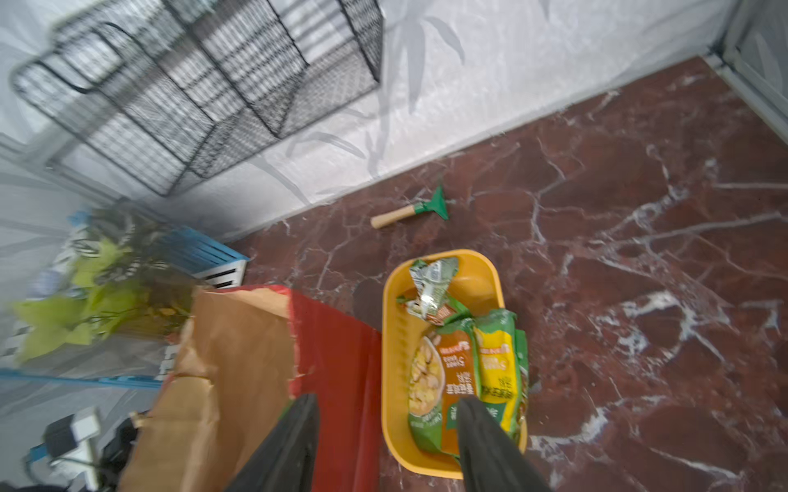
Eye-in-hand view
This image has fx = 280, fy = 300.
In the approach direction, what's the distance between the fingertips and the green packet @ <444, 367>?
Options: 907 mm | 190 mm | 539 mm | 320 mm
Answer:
190 mm
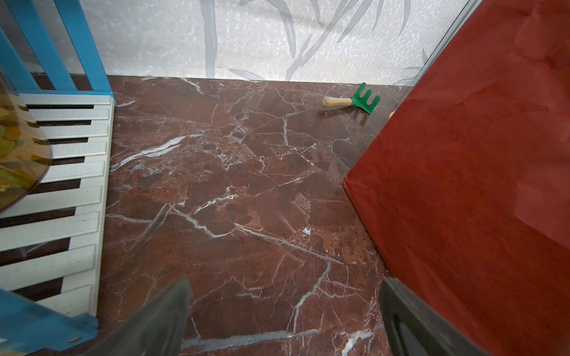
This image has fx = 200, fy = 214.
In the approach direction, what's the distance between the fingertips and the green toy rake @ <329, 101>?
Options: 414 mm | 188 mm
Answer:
414 mm
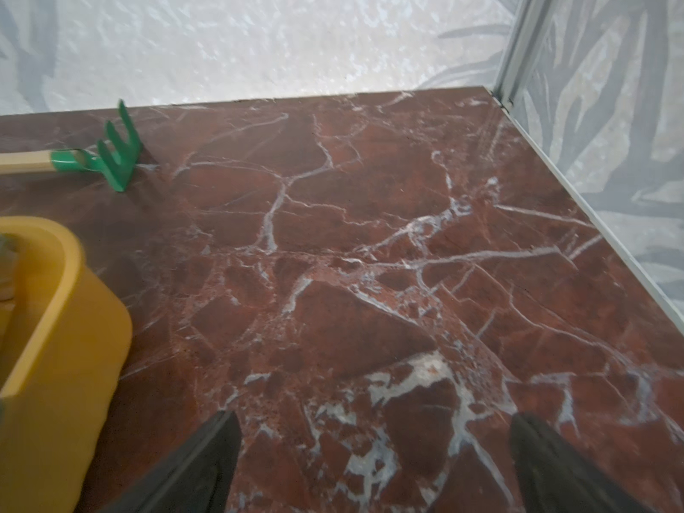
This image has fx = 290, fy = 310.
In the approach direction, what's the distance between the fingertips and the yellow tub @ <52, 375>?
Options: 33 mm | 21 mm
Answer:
21 mm
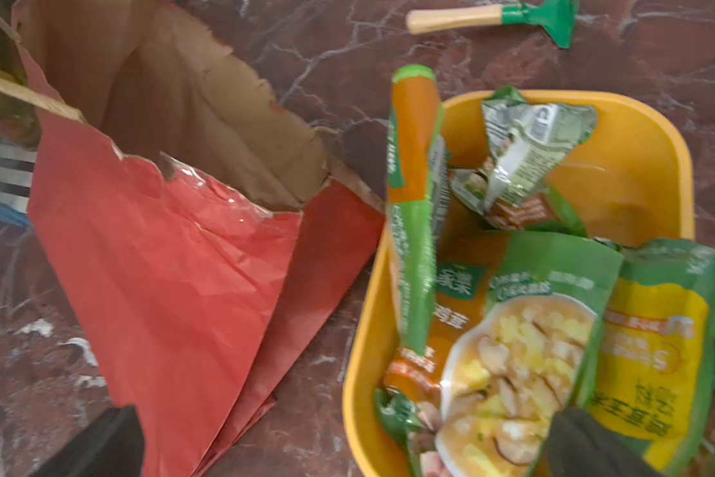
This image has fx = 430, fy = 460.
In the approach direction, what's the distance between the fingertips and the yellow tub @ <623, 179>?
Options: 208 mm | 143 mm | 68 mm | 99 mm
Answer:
208 mm
